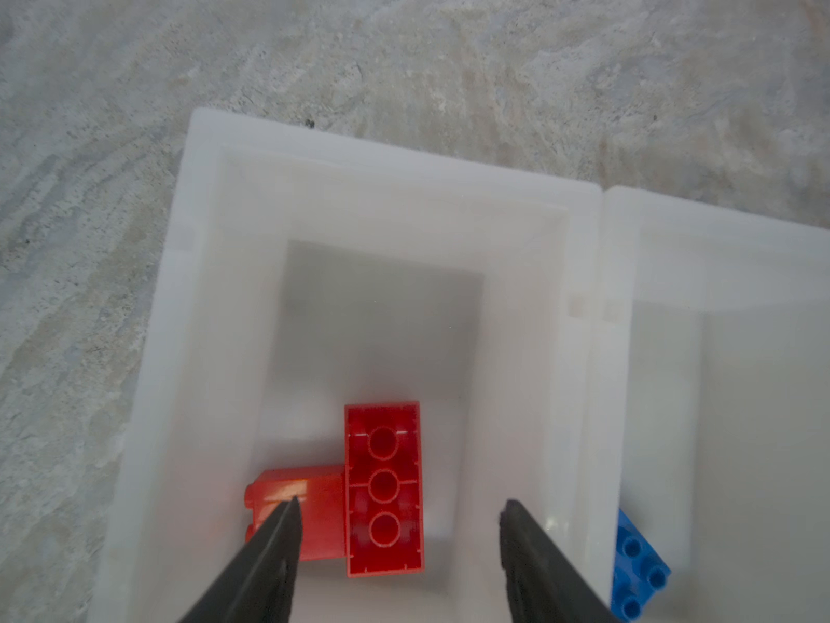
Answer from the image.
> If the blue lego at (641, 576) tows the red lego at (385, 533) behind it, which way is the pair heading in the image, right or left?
right
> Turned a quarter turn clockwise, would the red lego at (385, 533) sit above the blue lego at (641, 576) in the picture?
yes
